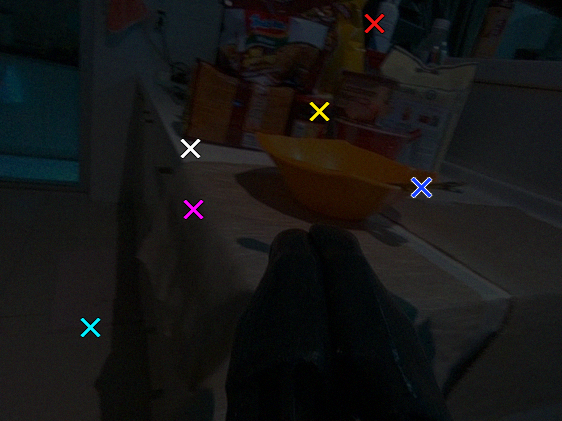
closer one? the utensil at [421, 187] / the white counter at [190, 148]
utensil
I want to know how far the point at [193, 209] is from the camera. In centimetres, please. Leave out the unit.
35.1
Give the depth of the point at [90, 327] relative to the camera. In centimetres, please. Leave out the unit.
106.0
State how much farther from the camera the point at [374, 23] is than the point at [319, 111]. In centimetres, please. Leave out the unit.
19.1
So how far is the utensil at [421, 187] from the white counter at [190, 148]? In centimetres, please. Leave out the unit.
35.0
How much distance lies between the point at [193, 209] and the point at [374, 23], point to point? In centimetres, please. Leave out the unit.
64.6
